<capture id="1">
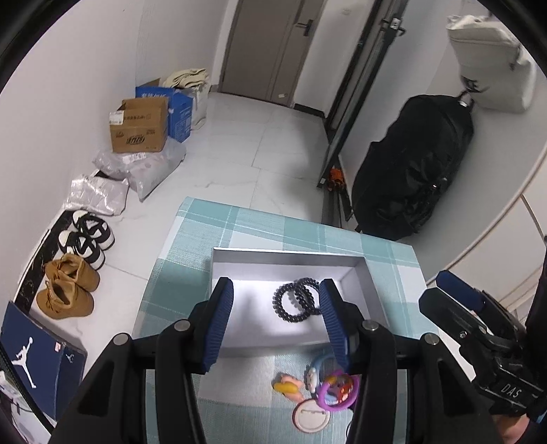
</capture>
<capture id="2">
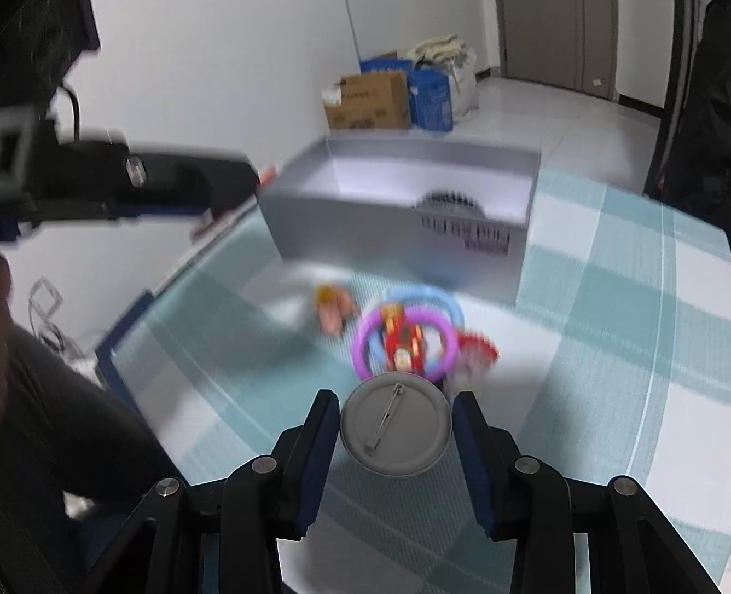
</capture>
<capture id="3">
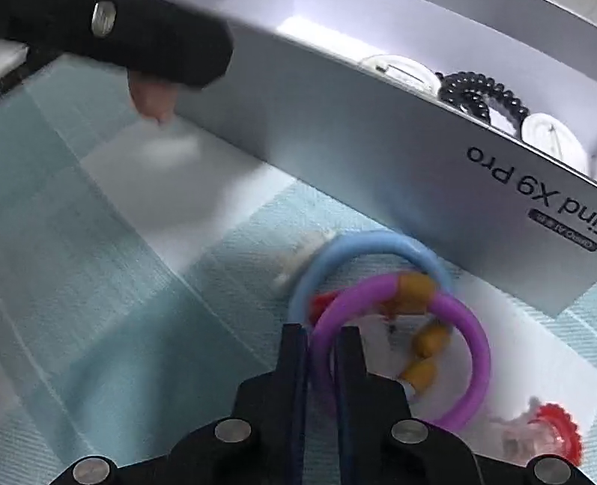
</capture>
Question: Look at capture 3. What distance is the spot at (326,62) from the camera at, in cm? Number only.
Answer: 12.1

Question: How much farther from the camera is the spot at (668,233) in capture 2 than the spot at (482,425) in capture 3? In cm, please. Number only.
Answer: 6.8

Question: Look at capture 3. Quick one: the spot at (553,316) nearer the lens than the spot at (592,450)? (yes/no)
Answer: no

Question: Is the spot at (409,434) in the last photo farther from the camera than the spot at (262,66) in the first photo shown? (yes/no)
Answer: no

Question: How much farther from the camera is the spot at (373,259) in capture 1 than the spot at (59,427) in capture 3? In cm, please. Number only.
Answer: 21.1

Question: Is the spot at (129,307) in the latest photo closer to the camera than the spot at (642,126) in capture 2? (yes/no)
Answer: yes

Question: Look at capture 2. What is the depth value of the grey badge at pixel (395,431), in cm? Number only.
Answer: 11.6

